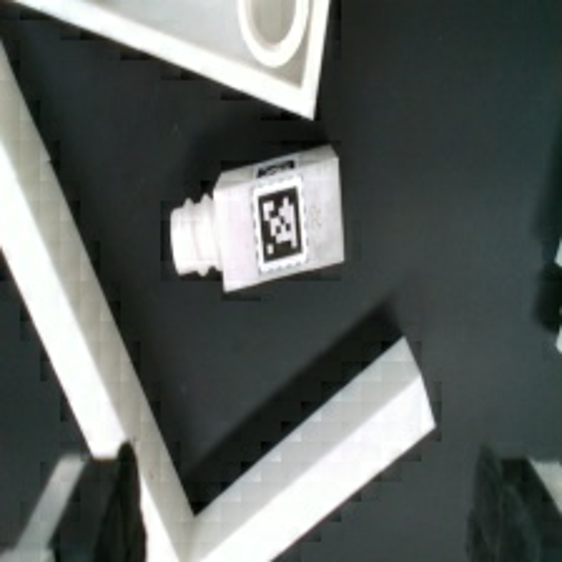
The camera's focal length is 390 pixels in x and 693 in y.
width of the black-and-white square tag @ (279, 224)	2.4 centimeters.
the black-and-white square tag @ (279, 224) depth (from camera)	19.8 centimeters.
